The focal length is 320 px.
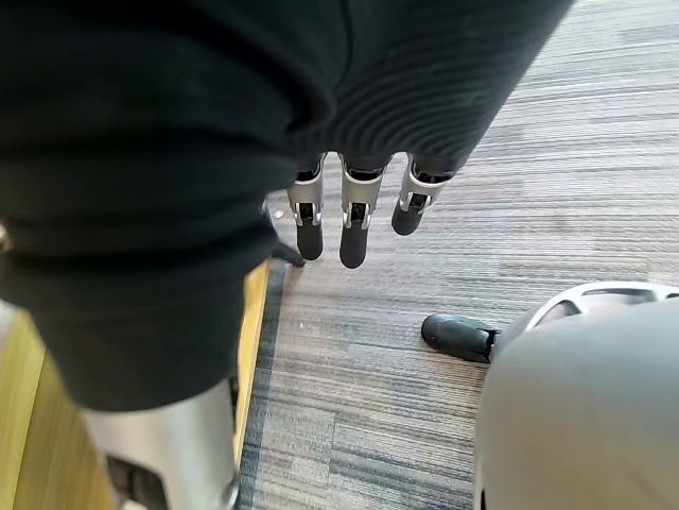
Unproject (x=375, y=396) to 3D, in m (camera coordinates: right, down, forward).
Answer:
(0.075, 0.225, 0.552)

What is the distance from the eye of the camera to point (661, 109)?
0.49 m

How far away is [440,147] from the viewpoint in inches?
3.15

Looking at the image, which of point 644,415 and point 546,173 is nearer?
point 644,415

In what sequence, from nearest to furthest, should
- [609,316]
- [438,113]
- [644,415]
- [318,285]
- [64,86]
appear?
[64,86] < [438,113] < [644,415] < [609,316] < [318,285]

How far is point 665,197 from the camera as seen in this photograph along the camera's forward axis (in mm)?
470

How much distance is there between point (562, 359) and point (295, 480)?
578 millimetres

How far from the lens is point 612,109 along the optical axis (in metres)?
0.52

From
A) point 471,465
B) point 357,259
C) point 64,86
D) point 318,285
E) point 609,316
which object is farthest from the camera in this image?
point 318,285

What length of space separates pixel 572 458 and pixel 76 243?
0.15 metres

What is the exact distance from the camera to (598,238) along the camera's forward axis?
490 mm

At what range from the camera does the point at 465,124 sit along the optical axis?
72mm

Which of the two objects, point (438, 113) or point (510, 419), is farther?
point (510, 419)

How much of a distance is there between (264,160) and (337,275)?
1.867ft

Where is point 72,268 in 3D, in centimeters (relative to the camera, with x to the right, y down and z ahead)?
(-3.5, 0.0, 4.3)

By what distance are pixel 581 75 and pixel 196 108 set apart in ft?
2.43

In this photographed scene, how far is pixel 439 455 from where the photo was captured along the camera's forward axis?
50.3cm

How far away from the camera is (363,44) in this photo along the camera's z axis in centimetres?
4.6

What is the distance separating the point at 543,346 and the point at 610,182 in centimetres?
52.1

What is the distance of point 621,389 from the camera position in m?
0.11

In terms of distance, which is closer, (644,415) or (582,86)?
(644,415)

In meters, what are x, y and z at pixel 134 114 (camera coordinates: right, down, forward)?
(-0.022, -0.017, 0.036)

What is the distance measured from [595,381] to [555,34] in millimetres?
718
